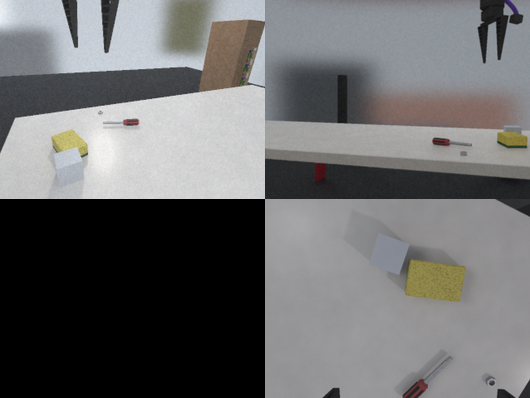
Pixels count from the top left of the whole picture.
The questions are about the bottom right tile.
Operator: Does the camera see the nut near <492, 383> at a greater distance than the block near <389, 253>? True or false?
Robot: True
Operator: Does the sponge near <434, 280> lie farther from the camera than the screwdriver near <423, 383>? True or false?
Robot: False
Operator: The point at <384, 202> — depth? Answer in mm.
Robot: 339
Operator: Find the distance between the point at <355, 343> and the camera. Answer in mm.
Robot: 383
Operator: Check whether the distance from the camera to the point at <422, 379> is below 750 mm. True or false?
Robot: True
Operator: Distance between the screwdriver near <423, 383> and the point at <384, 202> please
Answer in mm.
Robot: 308
